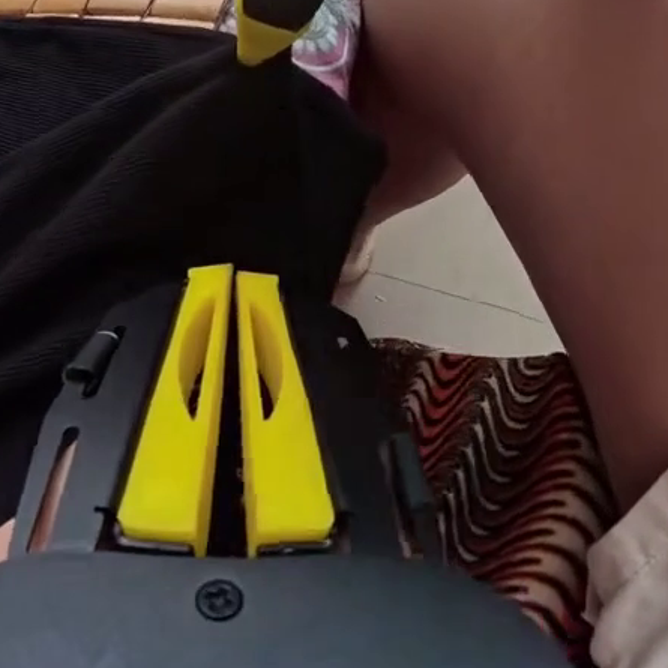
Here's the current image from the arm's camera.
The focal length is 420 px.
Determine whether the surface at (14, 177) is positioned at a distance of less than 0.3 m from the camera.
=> Yep
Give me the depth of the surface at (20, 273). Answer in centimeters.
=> Around 13.5 cm.
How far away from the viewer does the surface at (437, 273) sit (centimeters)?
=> The depth is 67.7 cm.
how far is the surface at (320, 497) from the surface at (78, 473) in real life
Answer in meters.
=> Around 0.042 m, point to point.
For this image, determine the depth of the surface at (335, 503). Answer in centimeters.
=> It's 7.0 cm away.
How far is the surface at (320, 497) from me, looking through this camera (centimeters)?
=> Approximately 7.1 cm.
